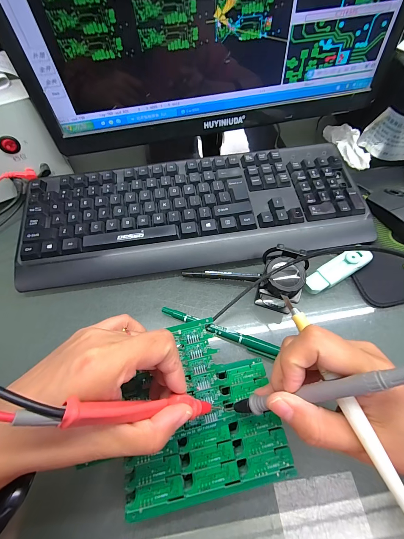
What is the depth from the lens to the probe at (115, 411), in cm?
15.8
